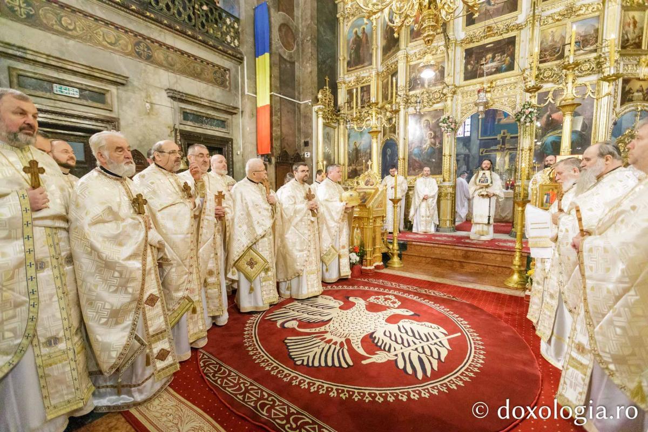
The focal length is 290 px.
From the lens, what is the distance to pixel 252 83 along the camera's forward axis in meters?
11.4

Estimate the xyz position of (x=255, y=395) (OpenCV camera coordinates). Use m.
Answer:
(-0.61, 1.59, 2.55)

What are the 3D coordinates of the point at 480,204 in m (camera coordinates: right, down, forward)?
(4.58, -0.34, 8.48)

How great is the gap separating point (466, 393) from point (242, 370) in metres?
2.11

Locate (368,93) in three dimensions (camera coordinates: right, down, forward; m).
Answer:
(2.06, -5.75, 13.52)

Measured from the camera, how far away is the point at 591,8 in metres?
8.65

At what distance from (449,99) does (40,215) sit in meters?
11.9

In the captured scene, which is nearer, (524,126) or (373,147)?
(373,147)

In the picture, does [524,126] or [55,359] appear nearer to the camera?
[55,359]

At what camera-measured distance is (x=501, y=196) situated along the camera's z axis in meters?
8.50

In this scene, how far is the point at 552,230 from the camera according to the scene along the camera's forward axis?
3410mm

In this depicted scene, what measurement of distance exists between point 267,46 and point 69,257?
11112 mm

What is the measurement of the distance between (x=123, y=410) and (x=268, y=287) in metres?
2.25

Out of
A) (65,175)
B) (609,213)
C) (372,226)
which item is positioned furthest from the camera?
(372,226)

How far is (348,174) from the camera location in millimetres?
14000

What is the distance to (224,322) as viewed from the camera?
3.91 metres

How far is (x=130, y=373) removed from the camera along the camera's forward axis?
2.46 meters

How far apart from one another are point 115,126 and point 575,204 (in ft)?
31.3

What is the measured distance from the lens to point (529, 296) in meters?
5.04

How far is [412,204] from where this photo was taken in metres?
10.9

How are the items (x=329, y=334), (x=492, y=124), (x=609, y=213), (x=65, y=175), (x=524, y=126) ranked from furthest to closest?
(x=492, y=124) → (x=524, y=126) → (x=329, y=334) → (x=65, y=175) → (x=609, y=213)

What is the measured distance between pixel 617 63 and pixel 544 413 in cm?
1079

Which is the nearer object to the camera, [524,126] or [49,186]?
[49,186]
